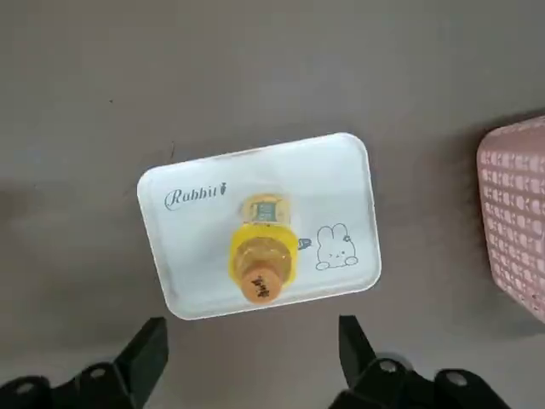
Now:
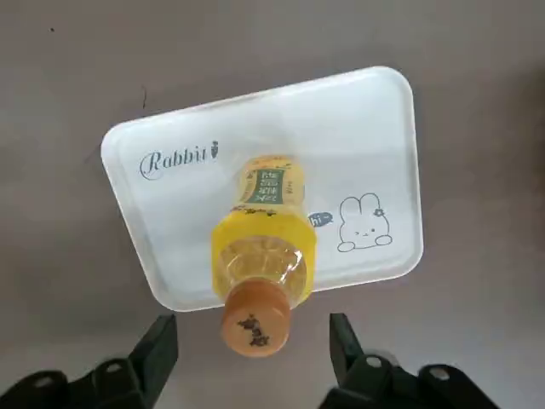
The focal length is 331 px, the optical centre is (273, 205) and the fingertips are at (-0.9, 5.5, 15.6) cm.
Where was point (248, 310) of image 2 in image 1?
[258, 271]
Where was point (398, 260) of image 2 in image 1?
[363, 277]
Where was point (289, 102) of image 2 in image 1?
[279, 156]
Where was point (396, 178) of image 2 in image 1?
[358, 213]
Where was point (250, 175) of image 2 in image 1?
[252, 206]
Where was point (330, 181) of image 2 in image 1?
[310, 213]
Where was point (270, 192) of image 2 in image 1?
[267, 216]
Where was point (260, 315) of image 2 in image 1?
[265, 276]
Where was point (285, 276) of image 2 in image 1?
[279, 260]
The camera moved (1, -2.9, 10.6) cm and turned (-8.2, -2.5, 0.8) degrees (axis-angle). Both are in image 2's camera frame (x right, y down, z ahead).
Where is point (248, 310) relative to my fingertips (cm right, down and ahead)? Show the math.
Same point in image 1: (258, 271)
Lens distortion: small
With the camera's turn undone = (258, 271) rotated by (8.2, 2.5, -0.8) degrees = (273, 223)
Parallax in y = 223 − 310 = -87 px
Pixels from centre = 223 − 205 = 18 px
Depth = (focal length × move down − pixels from centre × move ahead) ÷ parallax = (331 × (-2.9) − 18 × 10.6) ÷ (-87) = (-959.9 − 190.8) ÷ (-87) = -1150.7 ÷ (-87) = 13.2 cm
Right of the camera = (x − centre x) × depth ÷ focal length = (248 − 273) × 13.2 ÷ 331 = -1.0 cm
Down from the camera = (y − centre y) × depth ÷ focal length = (310 − 205) × 13.2 ÷ 331 = 4.2 cm
From the fingertips = (right, down, depth) − fingertips = (-1.0, 4.2, 13.2) − (-0.9, 5.5, 15.6) = (-0.1, -1.3, -2.4) cm
Between the fingers? maybe
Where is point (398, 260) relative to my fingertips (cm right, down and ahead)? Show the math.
Same point in image 1: (363, 277)
Lens distortion: small
With the camera's turn undone = (363, 277) rotated by (8.2, 2.5, -0.8) degrees = (377, 228)
Parallax in y = 228 − 260 = -32 px
Pixels from centre = 228 − 205 = 23 px
Depth = (focal length × move down − pixels from centre × move ahead) ÷ parallax = (331 × (-2.9) − 23 × 10.6) ÷ (-32) = (-959.9 − 243.8) ÷ (-32) = -1203.7 ÷ (-32) = 37.6 cm
Right of the camera = (x − centre x) × depth ÷ focal length = (398 − 273) × 37.6 ÷ 331 = 14.2 cm
Down from the camera = (y − centre y) × depth ÷ focal length = (260 − 205) × 37.6 ÷ 331 = 6.2 cm
From the fingertips = (right, down, depth) − fingertips = (14.2, 6.2, 37.6) − (-0.9, 5.5, 15.6) = (15.1, 0.7, 22.0) cm
Between the fingers? no
